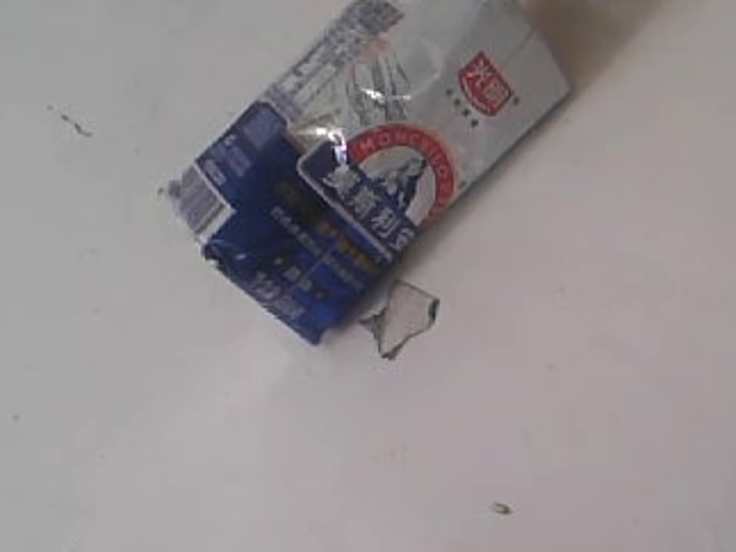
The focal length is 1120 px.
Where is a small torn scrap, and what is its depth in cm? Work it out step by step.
Position in the image: (411, 313)
Endpoints: (376, 346), (424, 291)
Size in the image = √((424 − 376)² + (346 − 291)²) = 73 px
Actual size ≈ 2.0 cm
Distance from the camera = focal length × actual size / size in the image = 1120 × 2.0 / 73 = 30.7 cm
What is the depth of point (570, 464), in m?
0.25
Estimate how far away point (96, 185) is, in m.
0.42
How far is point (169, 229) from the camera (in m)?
0.38
